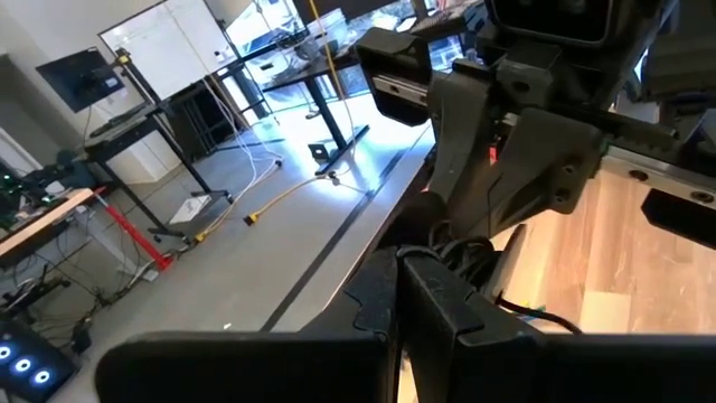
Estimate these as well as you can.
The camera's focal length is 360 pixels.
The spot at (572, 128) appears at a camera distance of 13.5 cm.
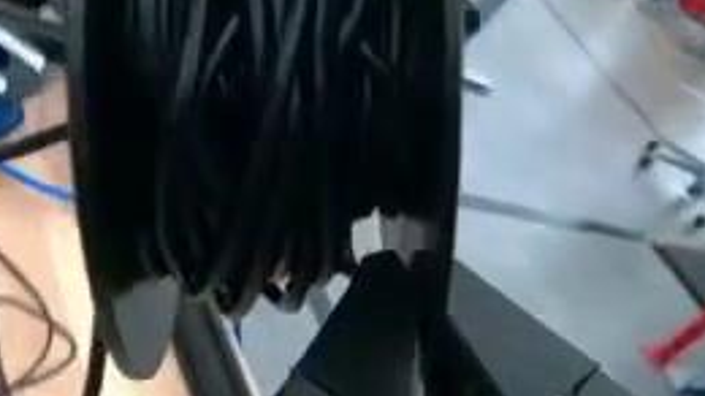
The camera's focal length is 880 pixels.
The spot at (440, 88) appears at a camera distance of 9.5 cm.
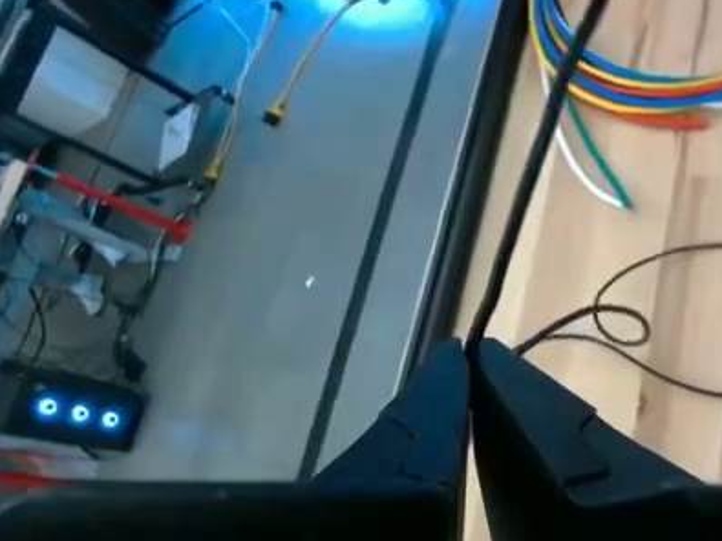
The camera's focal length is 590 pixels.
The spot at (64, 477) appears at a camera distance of 278.0 cm.
